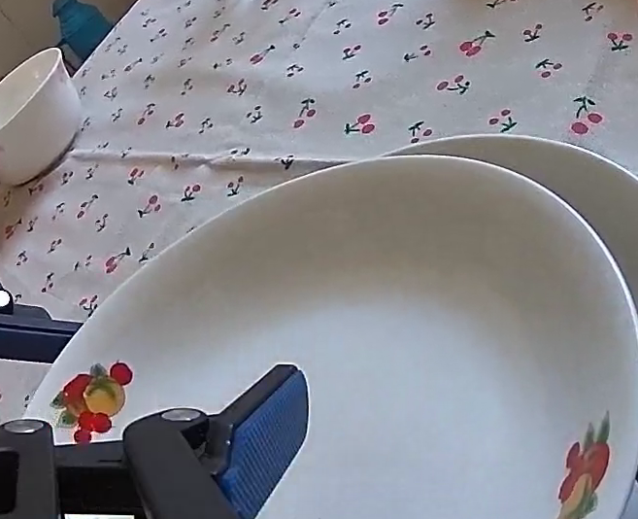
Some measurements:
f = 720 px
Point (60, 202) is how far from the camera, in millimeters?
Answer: 455 mm.
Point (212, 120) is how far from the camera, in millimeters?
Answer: 410 mm.
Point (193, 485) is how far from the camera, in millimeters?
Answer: 80 mm.
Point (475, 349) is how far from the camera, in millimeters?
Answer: 162 mm.
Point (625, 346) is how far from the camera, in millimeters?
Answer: 121 mm.
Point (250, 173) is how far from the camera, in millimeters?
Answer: 353 mm.
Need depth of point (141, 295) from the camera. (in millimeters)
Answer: 200 mm.
